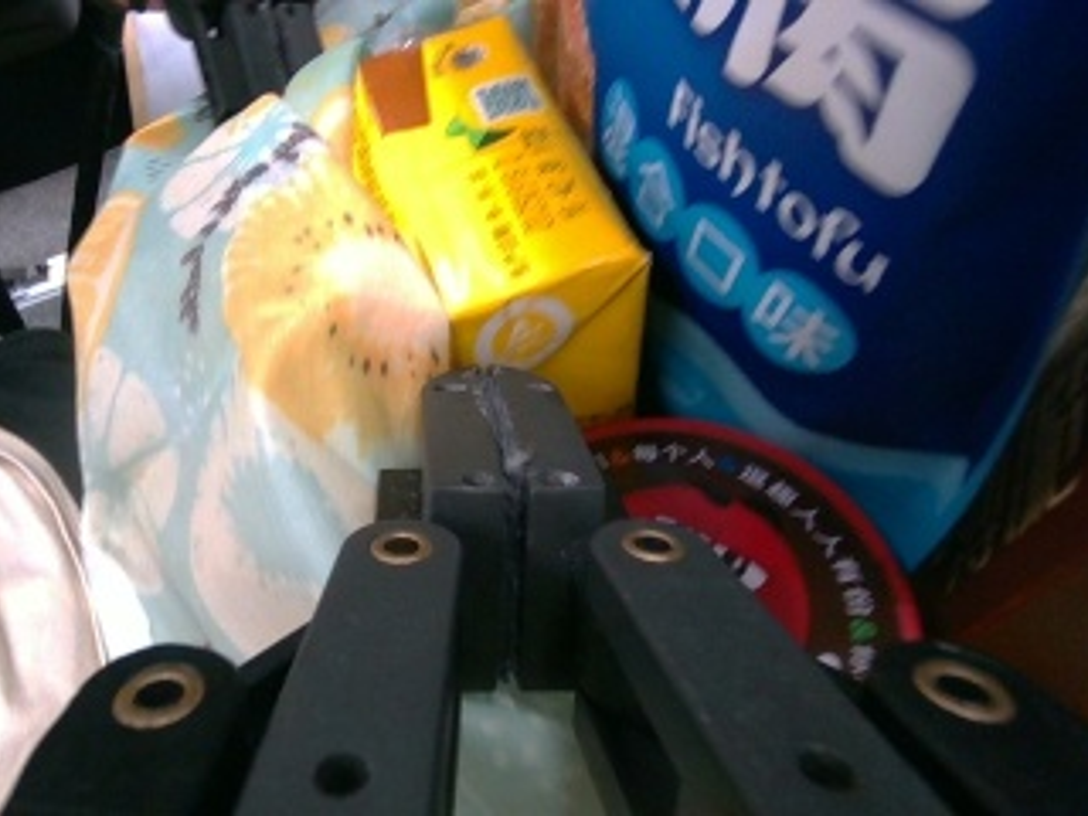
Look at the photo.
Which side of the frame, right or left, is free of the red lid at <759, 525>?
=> left
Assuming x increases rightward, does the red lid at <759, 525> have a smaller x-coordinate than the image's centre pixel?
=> no
